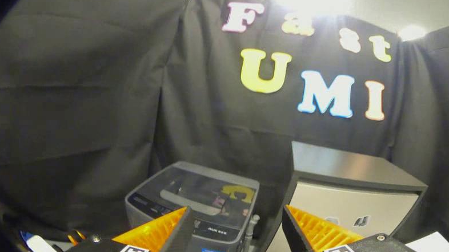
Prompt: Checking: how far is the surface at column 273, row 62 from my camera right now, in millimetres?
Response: The depth is 555 mm.

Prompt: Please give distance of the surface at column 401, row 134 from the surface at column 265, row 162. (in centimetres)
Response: Looks like 53.8 cm.

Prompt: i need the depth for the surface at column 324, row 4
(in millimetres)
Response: Maybe 507 mm.

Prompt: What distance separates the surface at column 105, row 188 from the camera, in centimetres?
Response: Approximately 52.4 cm.

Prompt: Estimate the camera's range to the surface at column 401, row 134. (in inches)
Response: It's 18.0 in away.

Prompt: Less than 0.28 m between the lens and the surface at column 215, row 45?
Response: no

